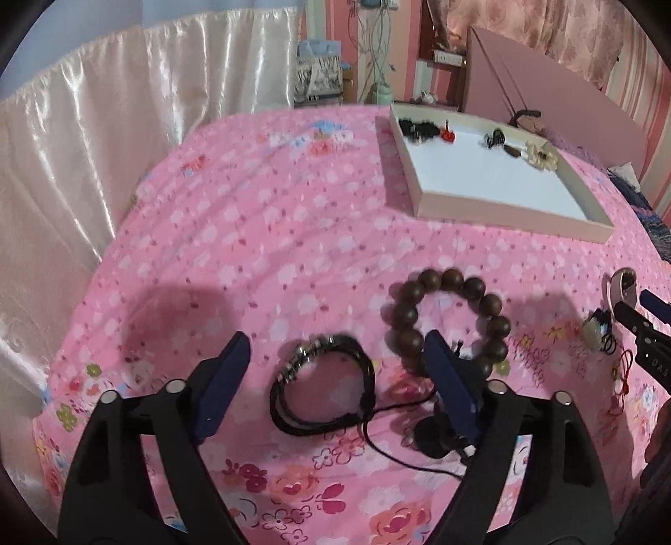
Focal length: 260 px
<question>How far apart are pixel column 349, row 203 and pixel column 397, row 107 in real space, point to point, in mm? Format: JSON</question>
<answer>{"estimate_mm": 227}</answer>
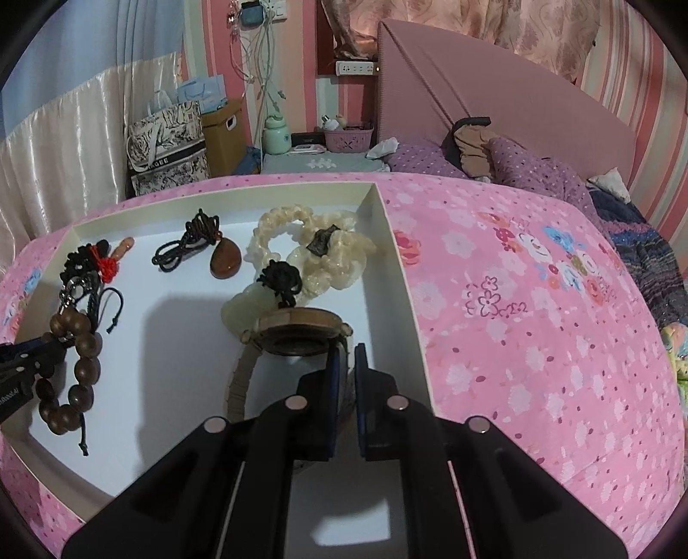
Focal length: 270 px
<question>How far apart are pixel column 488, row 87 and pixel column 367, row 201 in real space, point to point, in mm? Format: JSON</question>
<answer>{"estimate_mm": 1077}</answer>
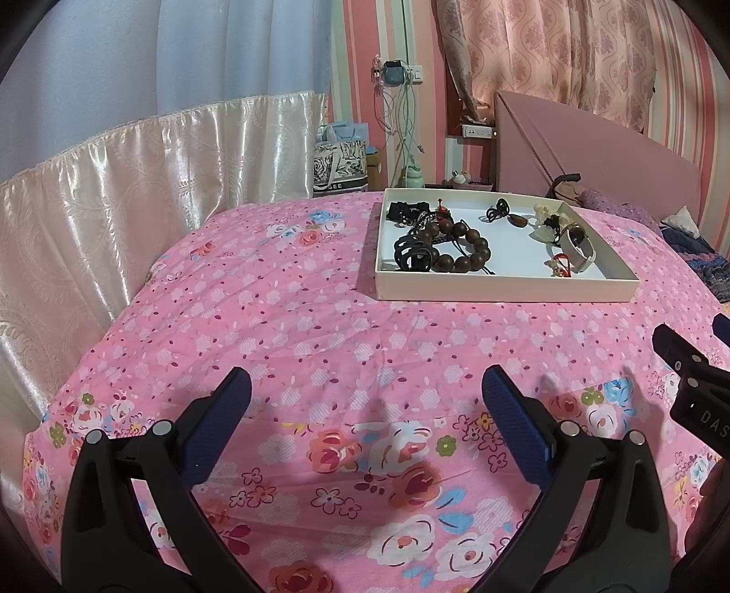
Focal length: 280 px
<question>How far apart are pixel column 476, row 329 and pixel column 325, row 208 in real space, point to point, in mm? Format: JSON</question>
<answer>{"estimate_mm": 316}</answer>
